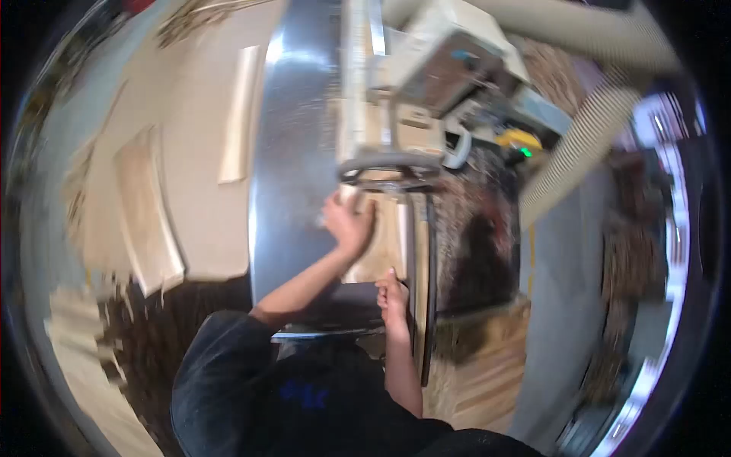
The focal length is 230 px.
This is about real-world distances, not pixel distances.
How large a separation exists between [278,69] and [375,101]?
1.384 ft

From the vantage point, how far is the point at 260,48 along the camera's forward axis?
1.846ft

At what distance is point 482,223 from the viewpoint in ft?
2.247

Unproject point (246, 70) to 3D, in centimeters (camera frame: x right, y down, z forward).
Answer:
(-36.2, -50.2, 54.7)

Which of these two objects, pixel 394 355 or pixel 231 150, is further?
pixel 231 150

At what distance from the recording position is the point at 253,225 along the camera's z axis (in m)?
0.554

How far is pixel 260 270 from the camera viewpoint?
21.87 inches

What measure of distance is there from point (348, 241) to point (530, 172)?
0.754m

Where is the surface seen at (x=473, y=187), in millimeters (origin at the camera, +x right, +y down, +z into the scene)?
(363, -135, 687)

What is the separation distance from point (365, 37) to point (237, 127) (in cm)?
42.3

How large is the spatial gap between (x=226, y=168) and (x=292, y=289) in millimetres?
399

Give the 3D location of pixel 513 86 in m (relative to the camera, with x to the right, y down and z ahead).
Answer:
(0.353, -0.329, 0.379)

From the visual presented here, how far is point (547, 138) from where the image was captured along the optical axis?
0.509 m

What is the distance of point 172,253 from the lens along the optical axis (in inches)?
18.94

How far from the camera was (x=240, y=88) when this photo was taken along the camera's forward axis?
0.550m

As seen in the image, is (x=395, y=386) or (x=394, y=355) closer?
(x=395, y=386)

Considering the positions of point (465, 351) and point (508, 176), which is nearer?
point (508, 176)

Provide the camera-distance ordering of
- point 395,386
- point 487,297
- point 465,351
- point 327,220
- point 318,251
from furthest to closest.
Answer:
point 465,351, point 487,297, point 318,251, point 327,220, point 395,386

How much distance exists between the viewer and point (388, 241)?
60.0 centimetres

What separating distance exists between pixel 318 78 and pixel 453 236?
2.071ft

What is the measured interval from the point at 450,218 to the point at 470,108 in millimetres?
335

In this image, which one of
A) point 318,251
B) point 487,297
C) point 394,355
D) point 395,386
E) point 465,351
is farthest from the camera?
point 465,351

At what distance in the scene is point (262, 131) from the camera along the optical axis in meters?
0.561
